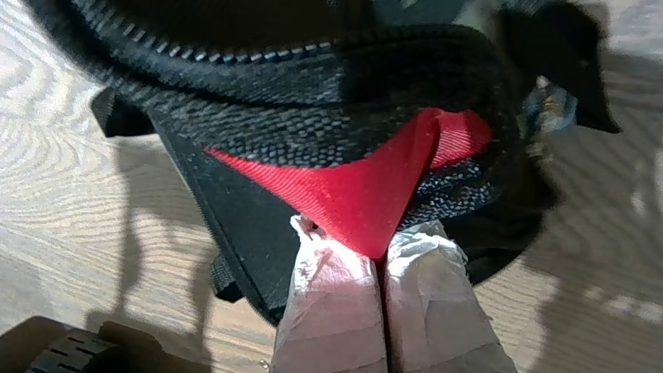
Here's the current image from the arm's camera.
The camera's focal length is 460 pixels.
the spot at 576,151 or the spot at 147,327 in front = spot at 576,151
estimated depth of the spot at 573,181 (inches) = 15.1
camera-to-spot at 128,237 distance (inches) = 20.0
